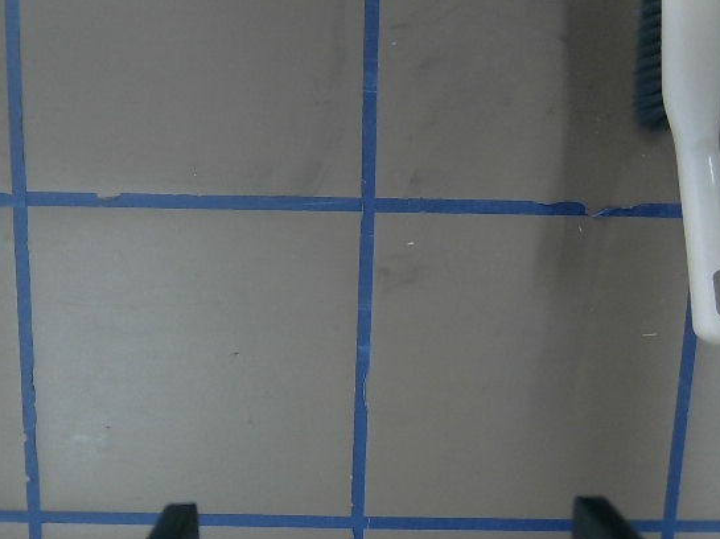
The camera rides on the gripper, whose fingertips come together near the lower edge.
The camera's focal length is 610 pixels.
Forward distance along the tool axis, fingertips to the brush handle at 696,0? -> 21.9 cm
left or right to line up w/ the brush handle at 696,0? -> Right
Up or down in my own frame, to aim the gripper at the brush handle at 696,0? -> Up
